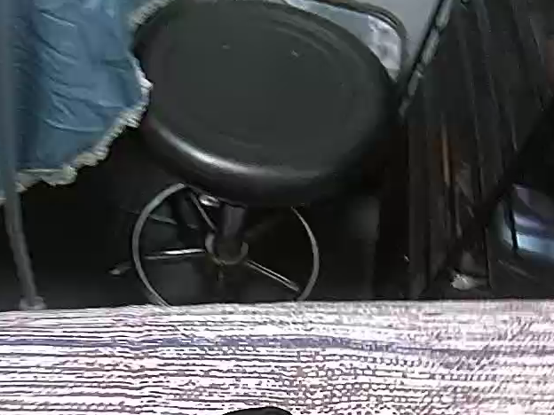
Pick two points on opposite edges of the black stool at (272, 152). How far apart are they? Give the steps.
True size ≈ 25.1 cm
Edges: (151, 150), (369, 155)
Size in pixels = sqrt((369 - 151)^2 + (155 - 150)^2) = 218 px
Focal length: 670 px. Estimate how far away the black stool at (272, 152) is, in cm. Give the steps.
Distance = focal length * true size / size in pixels = 670 * 25.1 / 218 = 77.1 cm
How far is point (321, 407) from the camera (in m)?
0.203
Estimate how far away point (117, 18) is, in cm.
62.9
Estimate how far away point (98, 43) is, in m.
0.625
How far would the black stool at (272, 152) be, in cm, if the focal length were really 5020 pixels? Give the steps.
Distance = focal length * true size / size in pixels = 5020 * 25.1 / 218 = 578.0 cm
